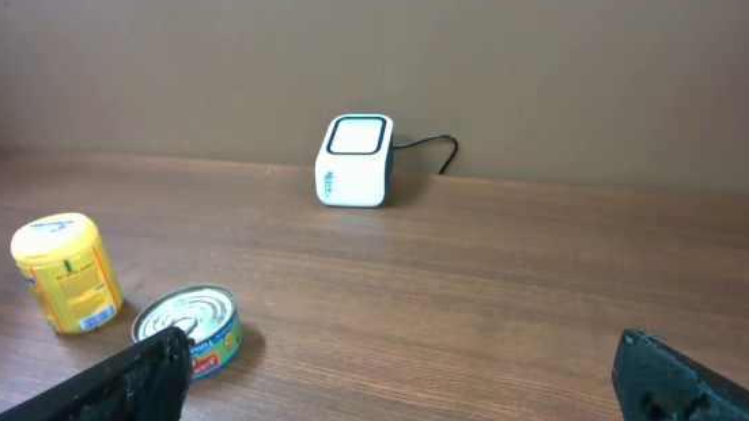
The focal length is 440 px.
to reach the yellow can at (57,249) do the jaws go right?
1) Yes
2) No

2) No

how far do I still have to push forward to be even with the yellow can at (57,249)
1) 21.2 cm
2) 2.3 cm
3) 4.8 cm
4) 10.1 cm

1) 21.2 cm

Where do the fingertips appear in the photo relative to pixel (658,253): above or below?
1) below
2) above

1) below

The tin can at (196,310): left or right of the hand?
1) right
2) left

2) left

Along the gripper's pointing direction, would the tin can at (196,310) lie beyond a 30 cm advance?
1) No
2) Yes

1) No

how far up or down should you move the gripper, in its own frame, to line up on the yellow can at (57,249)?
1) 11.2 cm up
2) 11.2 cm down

2) 11.2 cm down

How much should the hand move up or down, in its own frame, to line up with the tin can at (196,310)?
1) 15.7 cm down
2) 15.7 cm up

1) 15.7 cm down

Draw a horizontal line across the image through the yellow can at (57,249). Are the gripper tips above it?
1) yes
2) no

2) no

